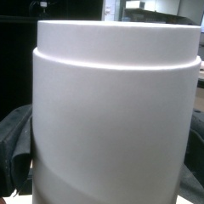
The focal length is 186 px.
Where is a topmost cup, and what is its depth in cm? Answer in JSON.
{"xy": [118, 45], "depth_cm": 4.9}
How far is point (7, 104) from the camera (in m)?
1.192
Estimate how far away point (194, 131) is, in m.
0.081
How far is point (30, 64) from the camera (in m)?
1.226
